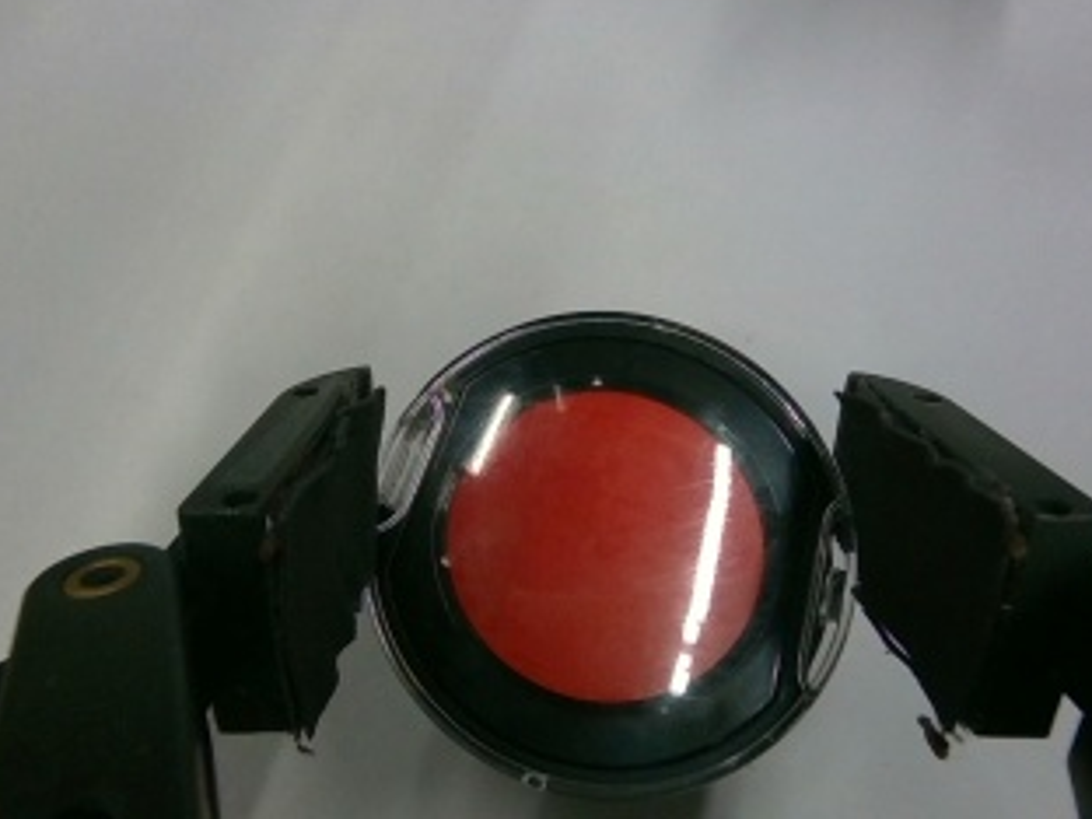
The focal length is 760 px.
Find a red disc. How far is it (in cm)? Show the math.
Pixel: (603, 519)
Edges: (446, 546), (761, 546)
Size in pixels = 761 - 446 = 315 px
True size ~ 3.3 cm
Depth = focal length * true size / size in pixels = 760 * 3.3 / 315 = 8.0 cm
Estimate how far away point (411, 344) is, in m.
0.151
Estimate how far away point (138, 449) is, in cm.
14.2
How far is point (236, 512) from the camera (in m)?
0.065
